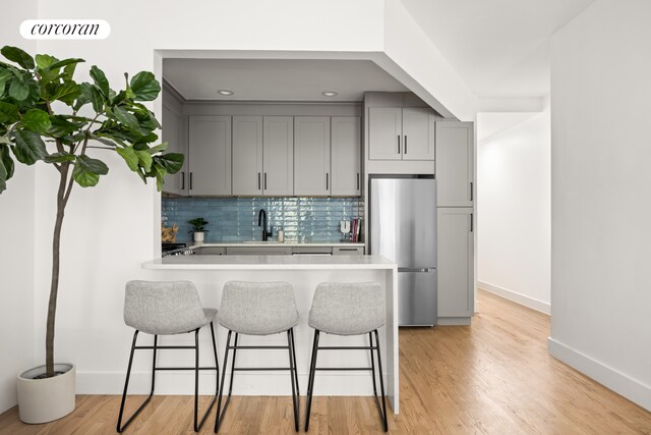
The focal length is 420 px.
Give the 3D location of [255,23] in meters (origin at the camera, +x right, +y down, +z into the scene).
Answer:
(-0.48, -1.34, 2.91)

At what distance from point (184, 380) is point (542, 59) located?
168 inches

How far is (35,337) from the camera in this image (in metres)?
2.86

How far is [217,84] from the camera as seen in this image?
14.8 ft

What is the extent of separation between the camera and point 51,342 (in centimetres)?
242

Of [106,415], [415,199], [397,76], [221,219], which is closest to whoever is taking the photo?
[106,415]

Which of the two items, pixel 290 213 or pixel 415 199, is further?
pixel 290 213

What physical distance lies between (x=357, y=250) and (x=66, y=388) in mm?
3056

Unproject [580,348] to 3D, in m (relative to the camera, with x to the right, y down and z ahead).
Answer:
(2.01, 1.03, 3.31)

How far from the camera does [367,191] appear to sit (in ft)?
15.3

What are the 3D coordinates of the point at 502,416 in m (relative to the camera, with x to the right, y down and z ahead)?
(1.08, 1.21, 2.56)

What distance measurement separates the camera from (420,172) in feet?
15.6

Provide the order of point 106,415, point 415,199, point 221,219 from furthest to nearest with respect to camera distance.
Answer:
1. point 221,219
2. point 415,199
3. point 106,415

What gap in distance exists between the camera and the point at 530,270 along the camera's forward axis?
5.79 meters

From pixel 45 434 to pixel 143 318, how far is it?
0.79 m

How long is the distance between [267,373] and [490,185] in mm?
5590

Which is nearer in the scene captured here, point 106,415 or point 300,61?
point 106,415

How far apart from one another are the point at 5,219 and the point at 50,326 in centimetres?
76

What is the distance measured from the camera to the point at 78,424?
243 cm

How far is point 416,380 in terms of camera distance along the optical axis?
10.2 ft

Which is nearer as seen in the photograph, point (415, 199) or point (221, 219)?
point (415, 199)

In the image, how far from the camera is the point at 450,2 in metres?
3.10

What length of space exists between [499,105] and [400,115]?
1553 millimetres
